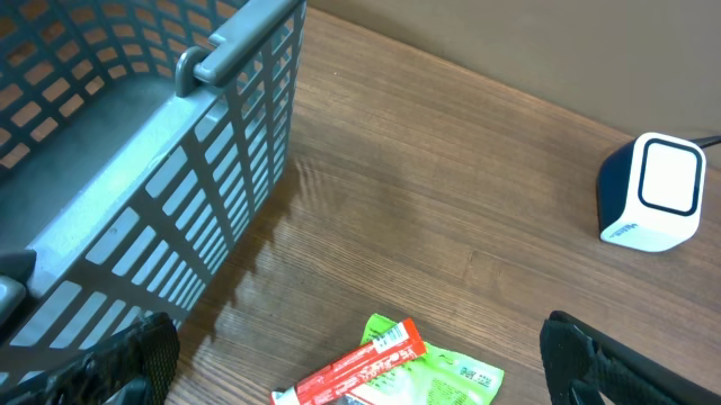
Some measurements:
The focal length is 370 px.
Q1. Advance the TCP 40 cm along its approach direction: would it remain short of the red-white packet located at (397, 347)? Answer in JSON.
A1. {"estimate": false}

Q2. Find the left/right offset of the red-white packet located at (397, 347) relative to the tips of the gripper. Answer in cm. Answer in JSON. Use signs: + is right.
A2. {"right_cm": 3.3}

